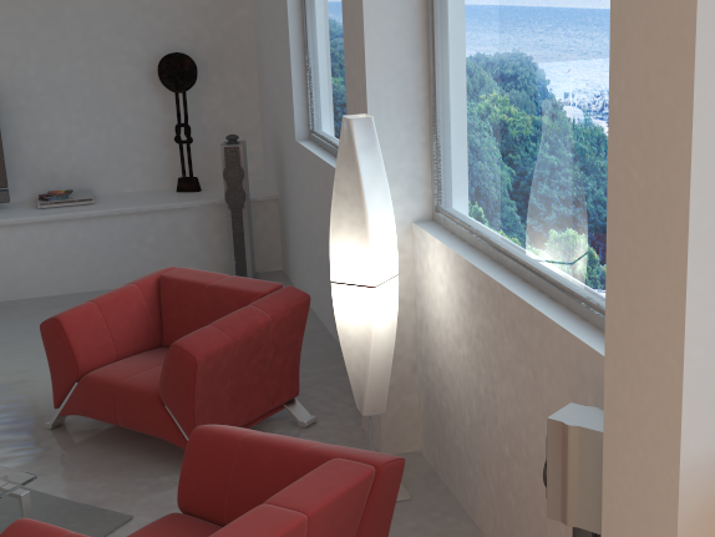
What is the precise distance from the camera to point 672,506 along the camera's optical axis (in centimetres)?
272

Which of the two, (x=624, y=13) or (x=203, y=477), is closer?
(x=624, y=13)

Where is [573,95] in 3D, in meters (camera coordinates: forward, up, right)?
(3.75, 0.59, 0.73)

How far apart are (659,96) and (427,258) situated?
2.64 m

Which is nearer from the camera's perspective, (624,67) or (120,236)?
(624,67)

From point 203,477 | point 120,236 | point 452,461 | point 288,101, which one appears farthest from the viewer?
point 120,236

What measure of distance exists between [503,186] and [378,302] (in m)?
0.79

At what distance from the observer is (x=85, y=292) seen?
8731 millimetres

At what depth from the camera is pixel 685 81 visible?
2.44 m

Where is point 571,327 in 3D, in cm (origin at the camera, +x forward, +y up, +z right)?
(373, -20, 72)

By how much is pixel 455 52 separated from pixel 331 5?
91.1 inches

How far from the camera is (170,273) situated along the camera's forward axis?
6.38 m

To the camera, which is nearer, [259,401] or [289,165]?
[259,401]

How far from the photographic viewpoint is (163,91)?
9.09 m

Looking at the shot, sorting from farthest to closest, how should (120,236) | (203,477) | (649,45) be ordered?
(120,236), (203,477), (649,45)

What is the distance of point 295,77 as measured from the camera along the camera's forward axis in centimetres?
783

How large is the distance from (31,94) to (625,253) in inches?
276

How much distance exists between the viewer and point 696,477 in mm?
2677

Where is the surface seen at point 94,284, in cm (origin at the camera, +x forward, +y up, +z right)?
(874, -13, -208)

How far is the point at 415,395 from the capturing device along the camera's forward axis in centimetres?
556

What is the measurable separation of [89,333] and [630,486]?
371cm

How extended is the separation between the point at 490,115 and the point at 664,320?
2.03 meters

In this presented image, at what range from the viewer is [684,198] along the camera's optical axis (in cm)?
250
